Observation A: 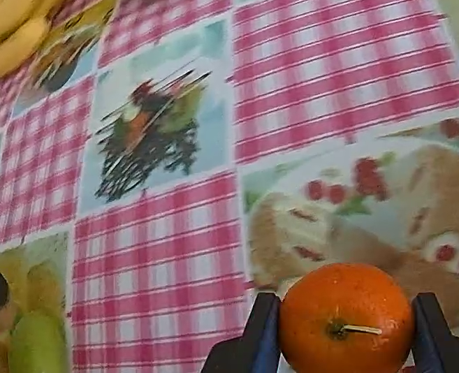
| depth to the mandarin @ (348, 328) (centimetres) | 9.7 |
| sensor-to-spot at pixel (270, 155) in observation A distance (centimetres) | 21.5 |
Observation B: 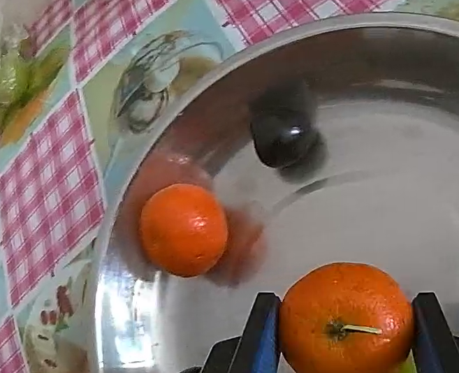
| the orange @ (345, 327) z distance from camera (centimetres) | 9.7 |
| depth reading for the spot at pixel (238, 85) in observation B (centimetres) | 19.0 |
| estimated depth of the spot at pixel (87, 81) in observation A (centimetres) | 32.8 |
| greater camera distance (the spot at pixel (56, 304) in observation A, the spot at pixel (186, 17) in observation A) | spot at pixel (186, 17) in observation A |
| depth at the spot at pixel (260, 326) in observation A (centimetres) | 10.1 |
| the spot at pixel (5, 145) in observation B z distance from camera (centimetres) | 35.6 |
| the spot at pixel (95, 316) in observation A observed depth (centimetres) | 23.3 |
